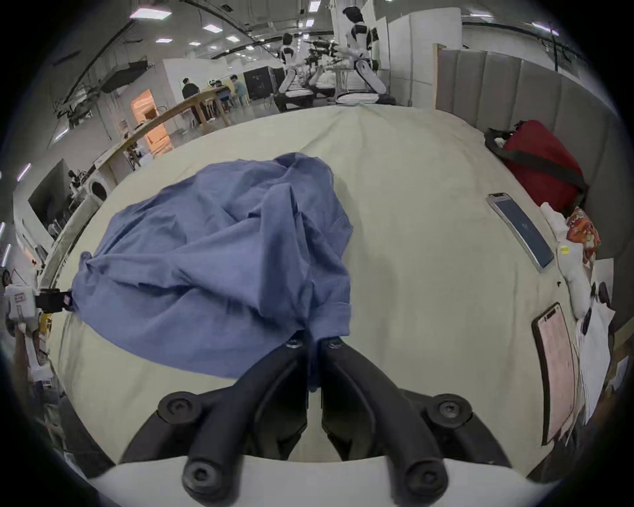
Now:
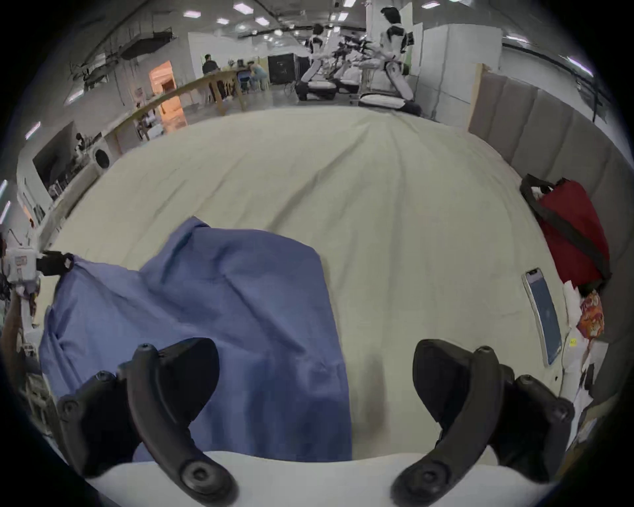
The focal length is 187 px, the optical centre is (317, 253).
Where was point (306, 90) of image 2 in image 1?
[285, 100]
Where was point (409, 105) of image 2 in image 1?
[384, 98]
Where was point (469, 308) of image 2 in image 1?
[428, 214]
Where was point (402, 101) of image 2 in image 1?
[376, 96]
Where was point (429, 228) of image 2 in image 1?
[386, 172]
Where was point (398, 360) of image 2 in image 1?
[368, 247]
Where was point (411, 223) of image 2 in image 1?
[370, 170]
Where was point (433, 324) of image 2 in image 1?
[394, 224]
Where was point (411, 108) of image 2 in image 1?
[385, 100]
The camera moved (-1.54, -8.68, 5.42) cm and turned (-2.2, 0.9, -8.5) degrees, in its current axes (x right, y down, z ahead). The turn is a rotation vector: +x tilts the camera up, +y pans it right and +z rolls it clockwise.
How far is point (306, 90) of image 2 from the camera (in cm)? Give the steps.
Same point in image 1: (285, 100)
Lens distortion: too large to triangulate
Depth by eye: about 237.8 cm
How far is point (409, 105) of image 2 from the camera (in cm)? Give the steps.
Same point in image 1: (384, 98)
Lens distortion: too large to triangulate
Depth by eye: about 142.6 cm
